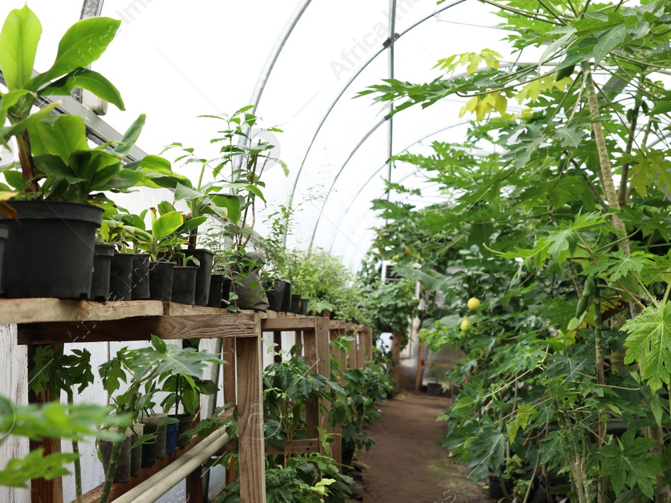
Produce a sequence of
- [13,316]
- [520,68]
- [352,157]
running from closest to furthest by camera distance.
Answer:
1. [13,316]
2. [520,68]
3. [352,157]

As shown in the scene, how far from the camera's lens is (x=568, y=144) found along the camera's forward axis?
6.57 ft

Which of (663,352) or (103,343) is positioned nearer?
(663,352)

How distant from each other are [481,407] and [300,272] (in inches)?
59.7

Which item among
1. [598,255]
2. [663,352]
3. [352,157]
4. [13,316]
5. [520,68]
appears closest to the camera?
[13,316]

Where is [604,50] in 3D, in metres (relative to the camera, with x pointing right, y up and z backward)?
(0.67, 0.50, -1.52)

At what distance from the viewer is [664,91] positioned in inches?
85.9

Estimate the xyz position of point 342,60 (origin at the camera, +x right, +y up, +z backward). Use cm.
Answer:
(7, 174, -583)

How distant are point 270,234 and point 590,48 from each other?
223 cm

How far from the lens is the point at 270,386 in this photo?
299cm

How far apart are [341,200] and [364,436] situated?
19.9ft

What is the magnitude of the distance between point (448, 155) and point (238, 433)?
2277mm

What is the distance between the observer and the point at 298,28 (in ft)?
15.7

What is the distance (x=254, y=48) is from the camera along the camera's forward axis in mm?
4450

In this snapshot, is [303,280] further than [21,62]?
Yes

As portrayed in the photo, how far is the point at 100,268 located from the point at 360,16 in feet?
16.0

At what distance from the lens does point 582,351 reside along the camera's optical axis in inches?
101

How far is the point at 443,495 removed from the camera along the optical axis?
5291 mm

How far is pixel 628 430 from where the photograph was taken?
7.06ft

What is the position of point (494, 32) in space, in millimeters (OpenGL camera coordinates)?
(1828, 2500, -7148)

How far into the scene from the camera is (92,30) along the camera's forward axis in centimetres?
117

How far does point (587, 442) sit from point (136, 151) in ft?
8.17

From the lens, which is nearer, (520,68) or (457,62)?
(520,68)
